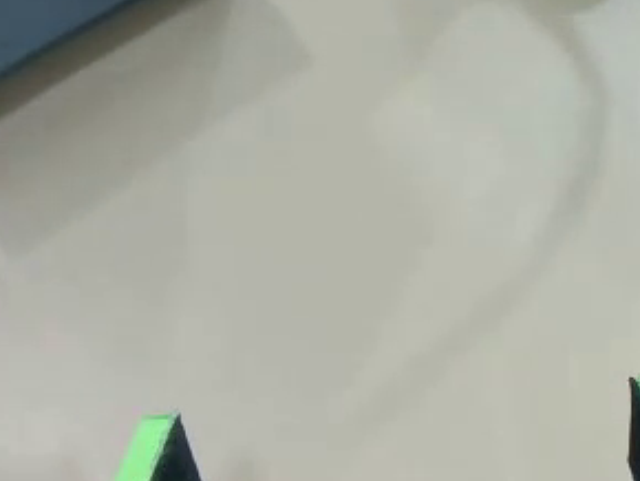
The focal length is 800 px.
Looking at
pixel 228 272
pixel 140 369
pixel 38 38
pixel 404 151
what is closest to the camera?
pixel 38 38

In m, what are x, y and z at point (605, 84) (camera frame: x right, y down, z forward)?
(0.210, -0.114, 0.558)

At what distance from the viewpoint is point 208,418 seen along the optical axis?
408mm

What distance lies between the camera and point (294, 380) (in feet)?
1.406

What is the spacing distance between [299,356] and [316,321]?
0.075ft

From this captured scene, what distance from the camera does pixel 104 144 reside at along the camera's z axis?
1.418 ft

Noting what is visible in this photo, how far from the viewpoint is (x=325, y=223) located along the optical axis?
1.505ft

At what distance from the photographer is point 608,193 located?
531mm

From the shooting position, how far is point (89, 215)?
41.9 centimetres

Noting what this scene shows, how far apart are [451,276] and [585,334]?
0.101 meters

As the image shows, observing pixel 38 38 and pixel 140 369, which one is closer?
pixel 38 38

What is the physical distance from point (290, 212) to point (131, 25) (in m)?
0.146

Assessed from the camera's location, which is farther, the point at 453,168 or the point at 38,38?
the point at 453,168

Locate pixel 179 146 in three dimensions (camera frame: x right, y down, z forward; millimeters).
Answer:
(-79, -52, 445)

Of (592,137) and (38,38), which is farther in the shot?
(592,137)

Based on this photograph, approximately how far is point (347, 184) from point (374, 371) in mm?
111

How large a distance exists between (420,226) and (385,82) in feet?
0.314

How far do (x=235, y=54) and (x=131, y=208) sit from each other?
116 mm

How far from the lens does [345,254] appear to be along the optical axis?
0.457 m

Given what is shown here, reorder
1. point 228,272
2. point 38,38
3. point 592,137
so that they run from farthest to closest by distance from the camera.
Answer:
point 592,137, point 228,272, point 38,38

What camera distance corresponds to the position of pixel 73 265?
40.9cm

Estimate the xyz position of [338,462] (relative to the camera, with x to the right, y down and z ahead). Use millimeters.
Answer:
(9, 120, 422)

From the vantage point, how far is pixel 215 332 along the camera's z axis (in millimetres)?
423
